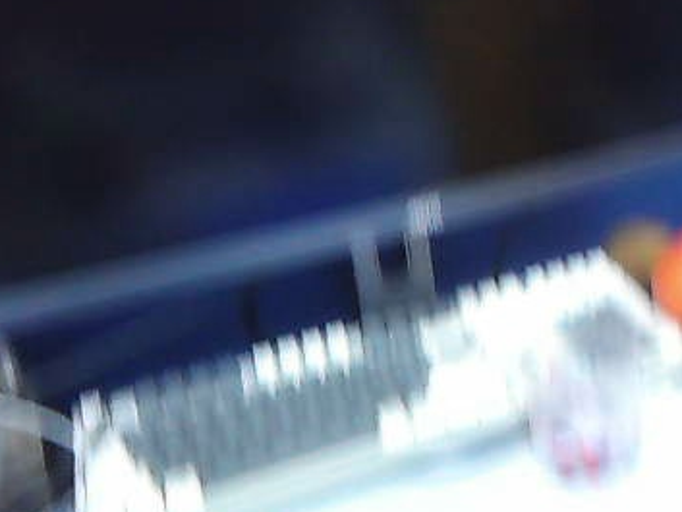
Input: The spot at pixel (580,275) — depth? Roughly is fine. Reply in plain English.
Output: I'd estimate 71 cm.
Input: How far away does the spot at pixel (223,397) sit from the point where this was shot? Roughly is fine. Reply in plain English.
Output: Approximately 65 cm.
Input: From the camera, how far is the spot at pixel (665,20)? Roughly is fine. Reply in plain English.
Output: Looks like 58 cm.
